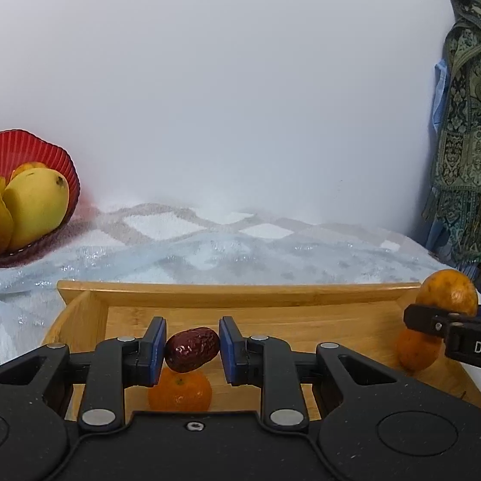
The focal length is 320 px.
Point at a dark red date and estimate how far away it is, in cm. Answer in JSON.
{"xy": [192, 349], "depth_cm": 13.2}
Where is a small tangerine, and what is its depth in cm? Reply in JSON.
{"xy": [179, 392], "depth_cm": 16.4}
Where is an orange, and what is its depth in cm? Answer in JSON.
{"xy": [448, 291], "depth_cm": 17.2}
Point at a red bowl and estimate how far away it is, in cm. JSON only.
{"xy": [24, 144], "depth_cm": 40.1}
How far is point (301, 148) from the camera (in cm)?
53.0
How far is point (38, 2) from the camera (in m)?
0.344
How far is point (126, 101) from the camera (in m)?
0.454
